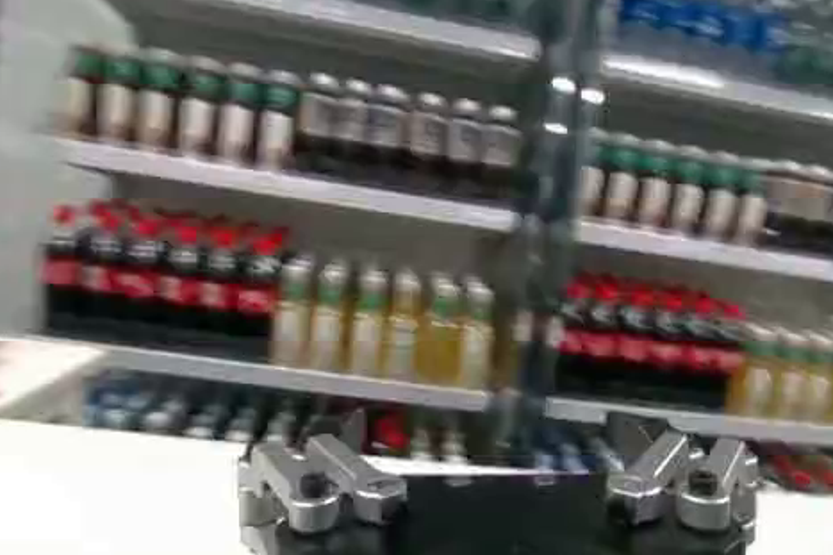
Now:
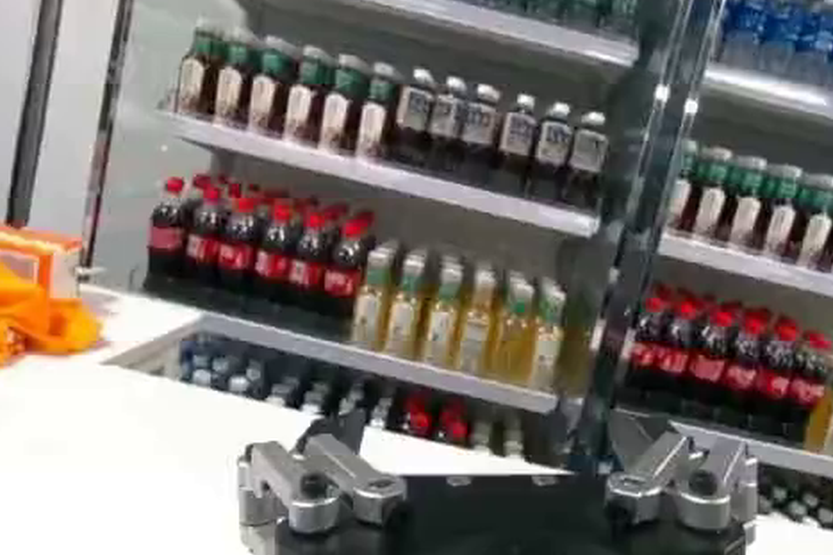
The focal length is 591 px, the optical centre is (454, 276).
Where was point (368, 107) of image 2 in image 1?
[270, 117]
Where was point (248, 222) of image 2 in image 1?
[153, 247]
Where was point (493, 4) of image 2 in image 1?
[393, 5]
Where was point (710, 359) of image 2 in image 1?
[635, 340]
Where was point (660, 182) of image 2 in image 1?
[571, 172]
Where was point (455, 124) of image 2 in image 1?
[365, 128]
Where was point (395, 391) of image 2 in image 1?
[326, 407]
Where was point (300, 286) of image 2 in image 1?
[215, 309]
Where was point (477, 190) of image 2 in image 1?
[394, 193]
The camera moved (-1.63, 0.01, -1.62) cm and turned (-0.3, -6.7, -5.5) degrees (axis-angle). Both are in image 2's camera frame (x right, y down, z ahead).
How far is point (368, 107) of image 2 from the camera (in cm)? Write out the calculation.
In image 1: (270, 117)
Lens distortion: small
Without the rotation = (270, 117) rotated by (0.3, 6.7, 5.5) degrees = (359, 105)
Parallax in x = 359 - 368 = -9 px, too small to triangulate
Depth by eye ≈ 115.7 cm
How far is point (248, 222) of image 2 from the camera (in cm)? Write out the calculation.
In image 1: (153, 247)
Lens distortion: small
Without the rotation = (153, 247) rotated by (0.3, 6.7, 5.5) degrees = (239, 221)
Parallax in x = 239 - 248 = -9 px, too small to triangulate
Depth by eye ≈ 115.9 cm
